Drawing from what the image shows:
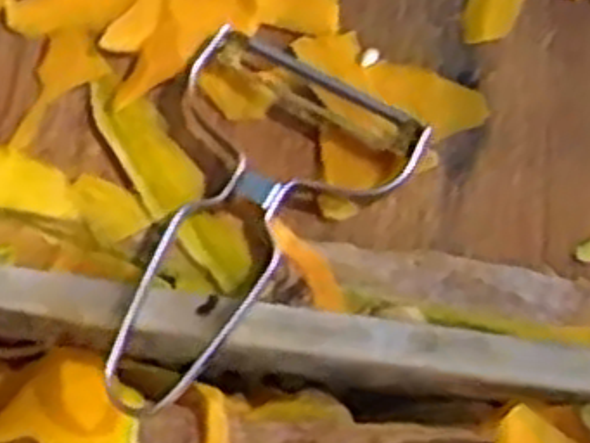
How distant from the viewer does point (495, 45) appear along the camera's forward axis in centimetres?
43.6

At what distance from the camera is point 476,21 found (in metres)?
0.439

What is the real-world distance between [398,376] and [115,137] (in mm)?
140

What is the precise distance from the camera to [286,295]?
412mm

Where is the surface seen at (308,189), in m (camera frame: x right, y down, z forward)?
(0.005, -0.012, 0.420)

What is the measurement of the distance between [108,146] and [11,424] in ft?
0.356

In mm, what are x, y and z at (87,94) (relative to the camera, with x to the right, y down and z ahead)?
(-82, -50, 448)

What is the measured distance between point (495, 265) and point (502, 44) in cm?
8.9

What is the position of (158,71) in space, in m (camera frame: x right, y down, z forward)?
(-0.054, -0.059, 0.448)

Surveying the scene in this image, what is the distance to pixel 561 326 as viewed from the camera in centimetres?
39.3

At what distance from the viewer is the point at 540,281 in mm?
402

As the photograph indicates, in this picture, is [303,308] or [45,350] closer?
[303,308]

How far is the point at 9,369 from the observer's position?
1.502 feet

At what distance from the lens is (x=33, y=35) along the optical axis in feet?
1.495

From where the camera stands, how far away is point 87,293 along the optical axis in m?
0.414

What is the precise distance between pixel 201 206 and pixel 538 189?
12.4cm

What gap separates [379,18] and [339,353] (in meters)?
0.136

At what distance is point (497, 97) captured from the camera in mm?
431

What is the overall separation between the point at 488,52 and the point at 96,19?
156 millimetres
